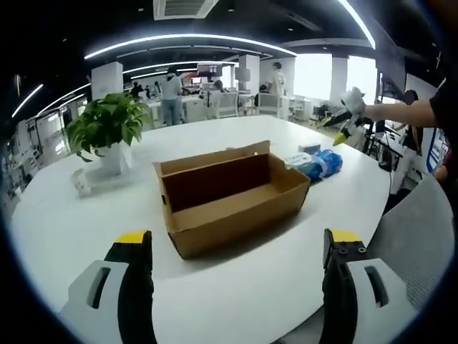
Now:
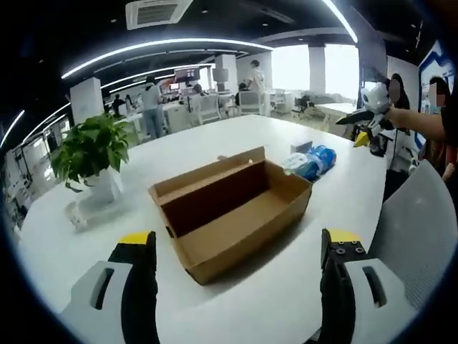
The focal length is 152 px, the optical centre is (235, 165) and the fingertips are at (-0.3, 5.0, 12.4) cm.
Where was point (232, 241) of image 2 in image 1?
[220, 216]
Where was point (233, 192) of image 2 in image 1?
[233, 178]
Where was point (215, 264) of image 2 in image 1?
[200, 237]
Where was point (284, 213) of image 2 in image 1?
[275, 200]
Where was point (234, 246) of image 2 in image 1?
[220, 221]
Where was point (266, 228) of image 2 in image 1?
[254, 212]
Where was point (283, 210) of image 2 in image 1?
[274, 197]
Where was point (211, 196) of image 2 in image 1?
[212, 178]
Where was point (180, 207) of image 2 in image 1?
[180, 183]
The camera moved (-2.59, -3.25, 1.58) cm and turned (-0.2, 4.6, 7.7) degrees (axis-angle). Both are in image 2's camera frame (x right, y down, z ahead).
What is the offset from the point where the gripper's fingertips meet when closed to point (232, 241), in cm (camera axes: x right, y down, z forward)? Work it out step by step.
Match in image 1: (220, 216)
Lens distortion: too large to triangulate
Depth ≈ 29.1 cm
Right of the camera ≈ -0.5 cm
Down from the camera ≈ 15.9 cm
Offset = (right, down, depth) - fingertips = (-0.5, 15.9, 29.1) - (-0.3, 5.0, 12.4) = (-0.2, 10.9, 16.7) cm
Between the fingers? no
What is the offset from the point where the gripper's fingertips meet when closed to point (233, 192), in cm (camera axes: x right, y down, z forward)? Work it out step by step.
Match in image 1: (233, 178)
Lens distortion: small
Corrected for the turn = (233, 178) rotated by (0.2, -4.6, -7.7) degrees = (223, 178)
Disparity in y = 178 - 192 = -14 px
Pixels from centre = 178 - 165 = 13 px
Depth = (focal length · move down - pixels from centre · move ahead) / disparity = (152 · (-3.25) - 13 · 1.58) / (-14) = (-494 - 20.54) / (-14) = -514.54 / (-14) = 36.8 cm
Right of the camera = (x - centre x) · depth / focal length = (233 - 235) · 36.8 / 152 = -0.5 cm
Down from the camera = (y - centre y) · depth / focal length = (192 - 165) · 36.8 / 152 = 6.5 cm
Offset = (right, down, depth) - fingertips = (-0.5, 6.5, 36.8) - (-0.3, 5.0, 12.4) = (-0.2, 1.5, 24.4) cm
Between the fingers? no
